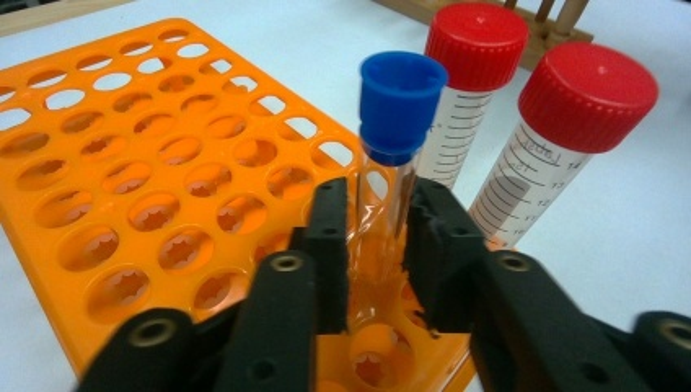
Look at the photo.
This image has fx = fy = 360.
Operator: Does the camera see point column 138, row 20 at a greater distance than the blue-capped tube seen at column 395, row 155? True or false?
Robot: True
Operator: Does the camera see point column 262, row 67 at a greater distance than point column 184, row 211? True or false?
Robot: True
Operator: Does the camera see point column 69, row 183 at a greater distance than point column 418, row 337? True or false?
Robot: True
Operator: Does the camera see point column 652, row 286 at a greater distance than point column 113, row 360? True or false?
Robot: True
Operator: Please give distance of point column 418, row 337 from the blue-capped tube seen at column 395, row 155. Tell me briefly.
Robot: My estimate is 54 millimetres.
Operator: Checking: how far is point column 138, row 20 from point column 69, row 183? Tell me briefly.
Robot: It's about 247 millimetres.
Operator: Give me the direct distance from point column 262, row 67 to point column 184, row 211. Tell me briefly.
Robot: I'd say 180 millimetres.
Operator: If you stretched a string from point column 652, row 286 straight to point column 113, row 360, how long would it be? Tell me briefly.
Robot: Just about 219 millimetres.
